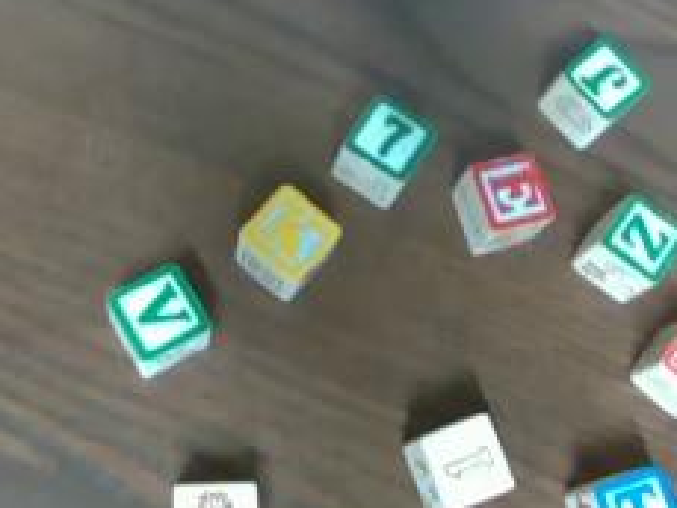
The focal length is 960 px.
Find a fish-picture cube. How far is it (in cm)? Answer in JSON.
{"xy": [388, 140], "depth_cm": 39.4}
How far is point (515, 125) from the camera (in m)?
0.44
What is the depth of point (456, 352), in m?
0.41
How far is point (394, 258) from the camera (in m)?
0.41
